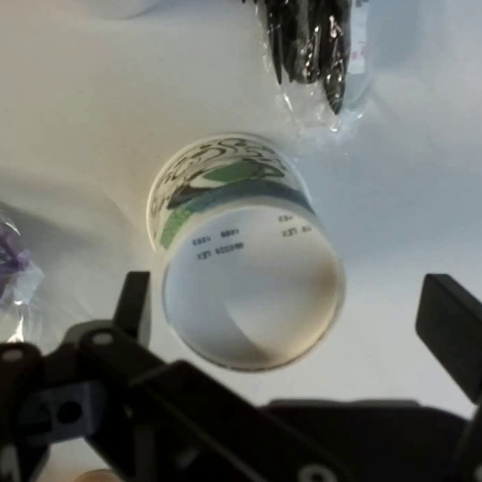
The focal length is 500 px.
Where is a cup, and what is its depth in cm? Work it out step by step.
Position in the image: (251, 263)
Edge pixels: (162, 289), (316, 218)
Apparent size = √((316 − 162)² + (289 − 218)²) = 170 px
True size ≈ 5.7 cm
Distance = focal length × true size / apparent size = 500 × 5.7 / 170 = 16.8 cm
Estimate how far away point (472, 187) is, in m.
0.28
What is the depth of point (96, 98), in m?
0.26
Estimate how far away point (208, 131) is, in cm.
26.5
